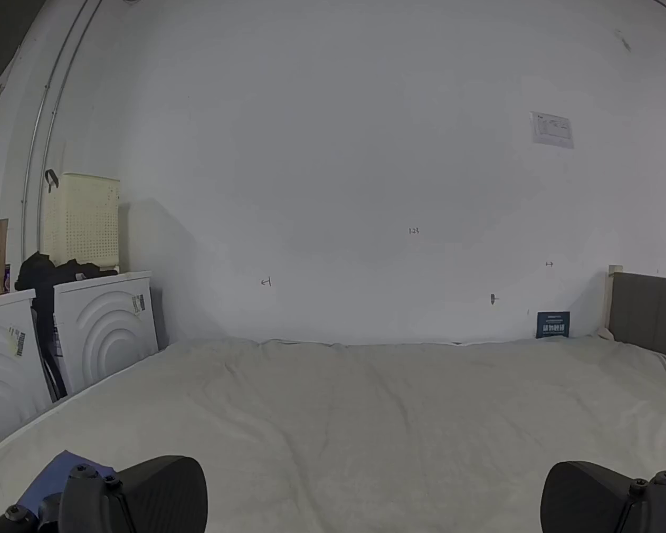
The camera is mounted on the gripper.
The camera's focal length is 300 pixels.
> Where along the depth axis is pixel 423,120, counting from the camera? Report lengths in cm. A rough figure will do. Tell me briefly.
Measured from the camera, pixel 423,120 is 116 cm away.
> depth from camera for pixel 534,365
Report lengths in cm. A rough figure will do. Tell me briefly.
Pixel 534,365 appears at a camera distance of 76 cm.
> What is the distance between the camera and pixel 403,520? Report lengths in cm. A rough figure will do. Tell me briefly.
Pixel 403,520 sits 29 cm from the camera.
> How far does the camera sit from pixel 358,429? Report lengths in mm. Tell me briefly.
Pixel 358,429 has a depth from the camera of 531 mm.
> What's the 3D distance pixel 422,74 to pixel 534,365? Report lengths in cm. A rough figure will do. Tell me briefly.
The segment joining pixel 422,74 and pixel 534,365 has a length of 127 cm.
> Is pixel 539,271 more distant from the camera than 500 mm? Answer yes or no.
Yes.
